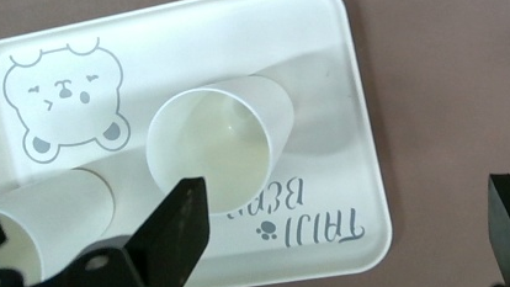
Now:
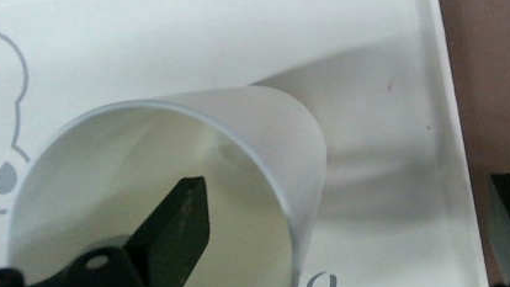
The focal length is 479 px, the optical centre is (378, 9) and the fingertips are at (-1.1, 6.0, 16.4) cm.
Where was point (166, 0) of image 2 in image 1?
[199, 30]
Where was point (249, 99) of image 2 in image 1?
[249, 83]
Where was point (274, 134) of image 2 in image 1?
[261, 100]
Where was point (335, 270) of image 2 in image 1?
[301, 175]
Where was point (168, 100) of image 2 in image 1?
[207, 86]
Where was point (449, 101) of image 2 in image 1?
[357, 81]
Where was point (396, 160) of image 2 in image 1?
[332, 112]
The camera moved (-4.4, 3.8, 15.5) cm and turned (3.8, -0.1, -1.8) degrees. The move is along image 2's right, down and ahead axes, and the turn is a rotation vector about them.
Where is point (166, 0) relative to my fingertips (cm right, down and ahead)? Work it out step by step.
Same point in image 1: (199, 30)
Lens distortion: small
Corrected for the turn = (199, 30) rotated by (-3.8, 0.1, 1.8) degrees = (198, 56)
Shift in y = 56 − 0 = 56 px
Pixels from centre = 56 − 9 = 47 px
Depth = (focal length × move down − pixels from centre × move ahead) ÷ shift = (479 × 3.8 − 47 × 15.5) ÷ 56 = (1820.2 − 728.5) ÷ 56 = 1091.7 ÷ 56 = 19.5 cm
Right of the camera = (x − centre x) × depth ÷ focal length = (166 − 378) × 19.5 ÷ 479 = -8.6 cm
Down from the camera = (y − centre y) × depth ÷ focal length = (0 − 9) × 19.5 ÷ 479 = -0.4 cm
Offset = (right, down, depth) − fingertips = (-8.6, -0.4, 19.5) − (-1.1, 6.0, 16.4) = (-7.5, -6.4, 3.1) cm
Is that point where the fingertips would close? no
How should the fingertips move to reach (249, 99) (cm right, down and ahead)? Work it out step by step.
Same point in image 1: (249, 83)
Lens distortion: small
Corrected for the turn = (249, 83) rotated by (-3.8, 0.1, 1.8) degrees = (246, 112)
Shift in y = 112 − 99 = 13 px
Pixels from centre = 112 − 9 = 103 px
Depth = (focal length × move down − pixels from centre × move ahead) ÷ shift = (479 × 3.8 − 103 × 15.5) ÷ 13 = (1820.2 − 1596.5) ÷ 13 = 223.7 ÷ 13 = 17.2 cm
Right of the camera = (x − centre x) × depth ÷ focal length = (249 − 378) × 17.2 ÷ 479 = -4.6 cm
Down from the camera = (y − centre y) × depth ÷ focal length = (99 − 9) × 17.2 ÷ 479 = 3.2 cm
Offset = (right, down, depth) − fingertips = (-4.6, 3.2, 17.2) − (-1.1, 6.0, 16.4) = (-3.5, -2.8, 0.8) cm
Is that point where the fingertips would close? no
